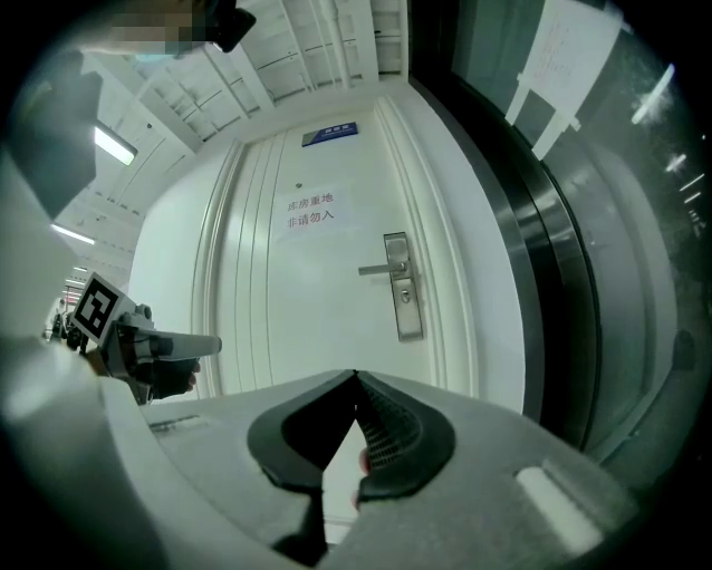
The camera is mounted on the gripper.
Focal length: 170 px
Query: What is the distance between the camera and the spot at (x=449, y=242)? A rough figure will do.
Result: 43 centimetres.
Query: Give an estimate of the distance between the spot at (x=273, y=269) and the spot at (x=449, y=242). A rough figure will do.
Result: 58 centimetres.
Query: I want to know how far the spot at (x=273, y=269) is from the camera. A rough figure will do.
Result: 57 centimetres.
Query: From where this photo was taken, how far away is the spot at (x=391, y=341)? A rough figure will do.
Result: 47 centimetres.
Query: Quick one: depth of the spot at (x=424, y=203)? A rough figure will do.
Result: 48 centimetres.
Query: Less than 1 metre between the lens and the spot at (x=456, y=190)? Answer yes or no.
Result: Yes.
